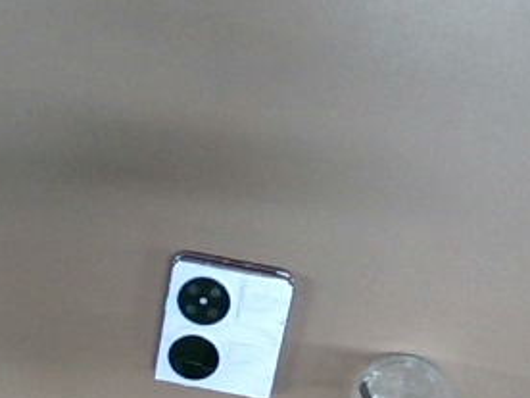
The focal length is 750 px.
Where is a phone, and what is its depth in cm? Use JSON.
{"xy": [227, 306], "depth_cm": 44.3}
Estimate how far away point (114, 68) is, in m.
0.413
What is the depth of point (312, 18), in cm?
40.1
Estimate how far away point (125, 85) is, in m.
0.416
